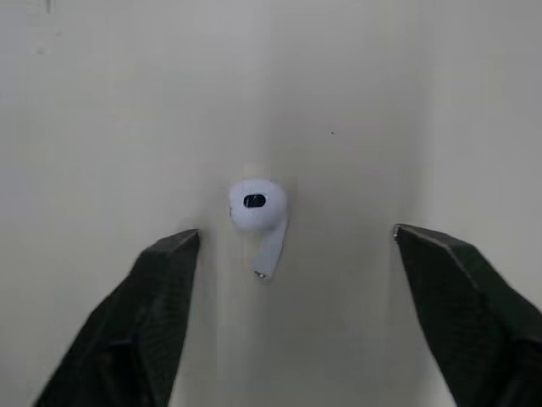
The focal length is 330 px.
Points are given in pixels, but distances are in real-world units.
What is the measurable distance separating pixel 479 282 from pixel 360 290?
0.042 metres

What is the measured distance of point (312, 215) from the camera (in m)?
0.100

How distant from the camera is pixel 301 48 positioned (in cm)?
9.4

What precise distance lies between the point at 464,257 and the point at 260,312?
2.38 inches

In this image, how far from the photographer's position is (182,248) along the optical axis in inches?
3.55

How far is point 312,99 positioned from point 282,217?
0.117 ft

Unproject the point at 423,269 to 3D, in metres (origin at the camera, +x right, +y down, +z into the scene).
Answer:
(0.039, 0.016, 0.085)

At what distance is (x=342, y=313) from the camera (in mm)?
104

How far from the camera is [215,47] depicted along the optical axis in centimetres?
9.3

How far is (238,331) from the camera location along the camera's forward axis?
103 millimetres

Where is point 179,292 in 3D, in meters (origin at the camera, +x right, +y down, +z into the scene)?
(-0.024, 0.023, 0.086)

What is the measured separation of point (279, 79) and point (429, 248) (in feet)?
0.202

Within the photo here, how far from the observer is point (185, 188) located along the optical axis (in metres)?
0.098

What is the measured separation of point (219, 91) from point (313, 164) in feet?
0.114

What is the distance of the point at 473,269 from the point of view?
2.70 inches

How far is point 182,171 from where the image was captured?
0.097m

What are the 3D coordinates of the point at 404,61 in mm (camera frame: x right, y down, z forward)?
(39, -42, 96)

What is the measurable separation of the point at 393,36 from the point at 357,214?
0.172 ft
